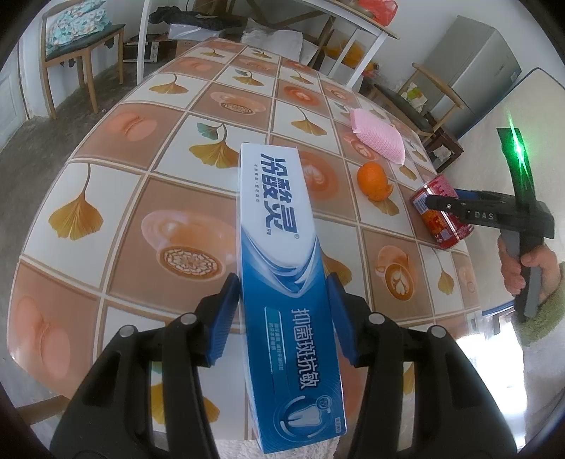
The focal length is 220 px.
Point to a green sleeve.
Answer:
(544, 311)

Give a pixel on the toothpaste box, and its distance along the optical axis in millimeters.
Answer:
[279,230], 125 millimeters

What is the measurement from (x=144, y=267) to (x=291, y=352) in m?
0.102

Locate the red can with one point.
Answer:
[441, 219]

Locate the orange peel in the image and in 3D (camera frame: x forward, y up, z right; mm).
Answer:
(374, 182), at (222, 48, 100)

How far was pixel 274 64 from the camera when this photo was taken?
390 mm

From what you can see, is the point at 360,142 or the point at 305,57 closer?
the point at 360,142

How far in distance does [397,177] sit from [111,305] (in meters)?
0.370

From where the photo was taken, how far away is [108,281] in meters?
0.100

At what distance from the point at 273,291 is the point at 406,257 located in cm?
18.0

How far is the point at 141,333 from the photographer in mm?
65

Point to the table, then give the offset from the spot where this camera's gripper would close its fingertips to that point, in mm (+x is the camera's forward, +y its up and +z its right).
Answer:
(106, 198), offset (-9, 55, -134)

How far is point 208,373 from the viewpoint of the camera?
3.92 inches

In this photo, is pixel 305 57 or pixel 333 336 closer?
pixel 333 336

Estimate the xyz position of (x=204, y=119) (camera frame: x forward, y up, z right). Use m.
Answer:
(0.206, 0.116, -0.087)

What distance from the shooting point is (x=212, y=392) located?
0.094 m

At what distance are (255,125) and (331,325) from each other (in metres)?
0.222

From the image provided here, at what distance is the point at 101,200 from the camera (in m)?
0.119

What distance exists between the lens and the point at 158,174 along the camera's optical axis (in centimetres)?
15.1

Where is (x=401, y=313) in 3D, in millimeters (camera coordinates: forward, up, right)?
(173, -84, 112)

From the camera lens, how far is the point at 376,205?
239mm

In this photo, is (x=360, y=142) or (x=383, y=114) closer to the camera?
(x=360, y=142)
